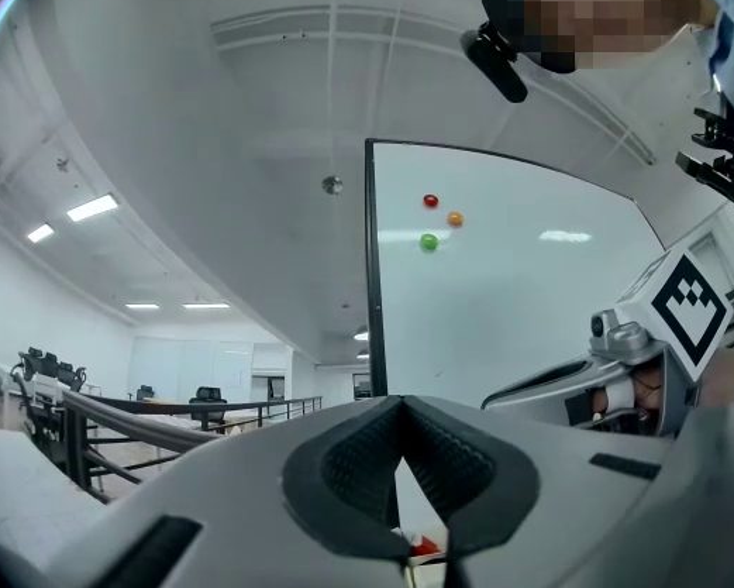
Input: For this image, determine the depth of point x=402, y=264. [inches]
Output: 12.4 in
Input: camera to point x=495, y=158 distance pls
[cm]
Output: 45.6 cm
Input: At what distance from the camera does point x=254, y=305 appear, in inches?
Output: 105.6 in
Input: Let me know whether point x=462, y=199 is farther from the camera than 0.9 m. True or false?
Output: false
